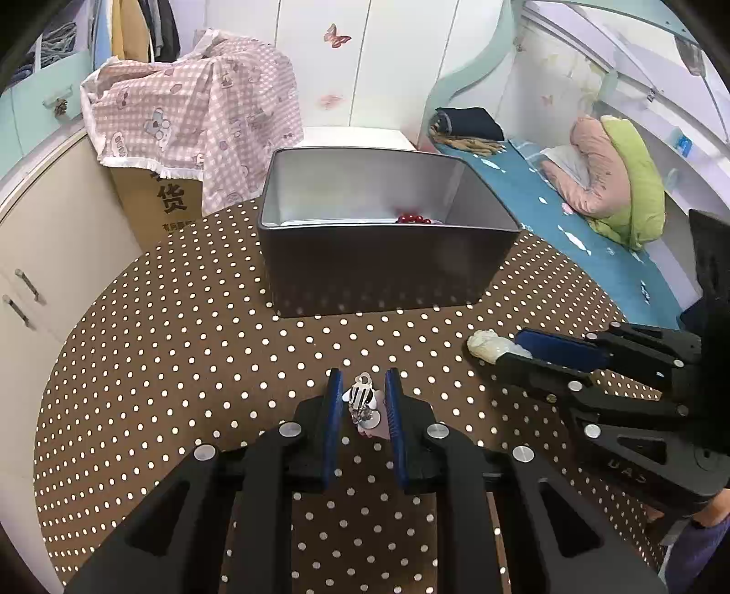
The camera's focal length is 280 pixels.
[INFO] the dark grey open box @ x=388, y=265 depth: 14.6 centimetres
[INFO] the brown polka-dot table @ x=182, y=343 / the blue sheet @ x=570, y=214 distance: 137.2 centimetres
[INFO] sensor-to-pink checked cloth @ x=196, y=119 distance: 47.3 centimetres
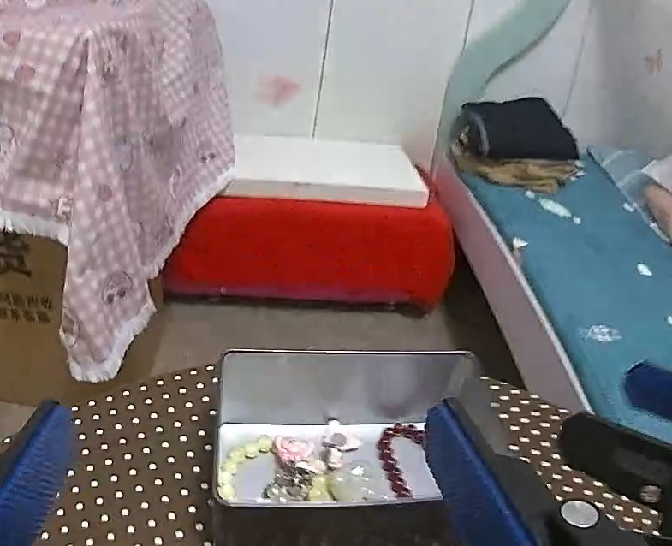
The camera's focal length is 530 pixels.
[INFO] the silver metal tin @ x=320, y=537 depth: 22.8 centimetres
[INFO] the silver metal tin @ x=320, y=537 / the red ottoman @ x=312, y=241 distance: 113.5 centimetres
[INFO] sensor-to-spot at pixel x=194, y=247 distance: 130.9 centimetres
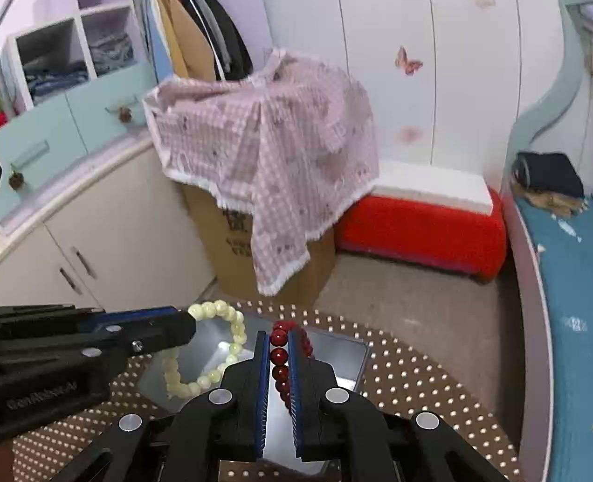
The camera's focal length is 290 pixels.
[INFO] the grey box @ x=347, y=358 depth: 17.1 centimetres
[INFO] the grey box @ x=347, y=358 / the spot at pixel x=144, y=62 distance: 116.6 centimetres
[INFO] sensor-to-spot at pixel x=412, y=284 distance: 121.7 centimetres
